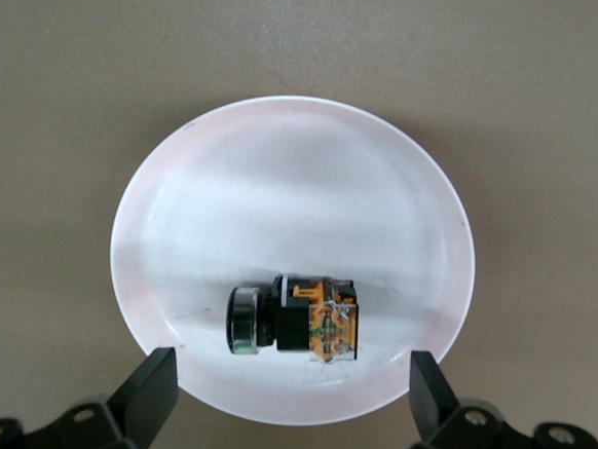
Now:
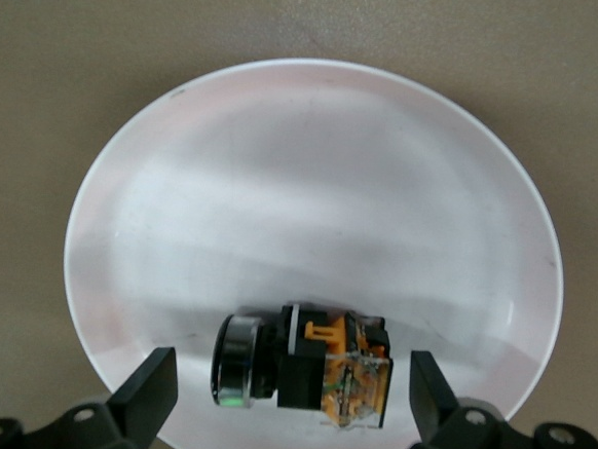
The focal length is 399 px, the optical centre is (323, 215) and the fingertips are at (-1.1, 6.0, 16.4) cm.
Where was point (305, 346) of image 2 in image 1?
[294, 301]
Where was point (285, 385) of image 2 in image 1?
[281, 332]
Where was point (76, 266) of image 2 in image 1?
[118, 260]
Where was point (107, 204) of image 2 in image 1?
[138, 212]
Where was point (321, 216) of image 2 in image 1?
[298, 206]
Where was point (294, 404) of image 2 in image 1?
[289, 347]
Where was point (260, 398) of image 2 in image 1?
[264, 346]
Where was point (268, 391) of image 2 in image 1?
[269, 339]
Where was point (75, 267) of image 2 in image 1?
[118, 260]
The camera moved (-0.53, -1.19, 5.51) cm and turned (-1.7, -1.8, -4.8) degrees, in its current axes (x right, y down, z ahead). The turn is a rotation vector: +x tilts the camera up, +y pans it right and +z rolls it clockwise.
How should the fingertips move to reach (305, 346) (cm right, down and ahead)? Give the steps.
In image 1: (294, 301)
Lens distortion: small
Corrected for the turn = (294, 301) rotated by (1.7, 1.8, 4.8) degrees = (300, 286)
Parallax in y = 286 − 346 = -60 px
Pixels from centre = 286 − 215 = 71 px
Depth = (focal length × move down − pixels from centre × move ahead) ÷ parallax = (399 × (-1.19) − 71 × 5.51) ÷ (-60) = (-474.81 − 391.21) ÷ (-60) = -866.02 ÷ (-60) = 14.4 cm
Right of the camera = (x − centre x) × depth ÷ focal length = (305 − 323) × 14.4 ÷ 399 = -0.6 cm
Down from the camera = (y − centre y) × depth ÷ focal length = (346 − 215) × 14.4 ÷ 399 = 4.7 cm
From the fingertips = (right, down, depth) − fingertips = (-0.6, 4.7, 14.4) − (-1.1, 6.0, 16.4) = (0.5, -1.3, -2.0) cm
Between the fingers? maybe
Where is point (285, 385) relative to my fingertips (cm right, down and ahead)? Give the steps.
In image 1: (281, 332)
Lens distortion: small
Corrected for the turn = (281, 332) rotated by (1.7, 1.8, 4.8) degrees = (285, 316)
Parallax in y = 316 − 385 = -69 px
Pixels from centre = 316 − 215 = 101 px
Depth = (focal length × move down − pixels from centre × move ahead) ÷ parallax = (399 × (-1.19) − 101 × 5.51) ÷ (-69) = (-474.81 − 556.51) ÷ (-69) = -1031.32 ÷ (-69) = 14.9 cm
Right of the camera = (x − centre x) × depth ÷ focal length = (285 − 323) × 14.9 ÷ 399 = -1.4 cm
Down from the camera = (y − centre y) × depth ÷ focal length = (385 − 215) × 14.9 ÷ 399 = 6.3 cm
From the fingertips = (right, down, depth) − fingertips = (-1.4, 6.3, 14.9) − (-1.1, 6.0, 16.4) = (-0.3, 0.3, -1.5) cm
Between the fingers? yes
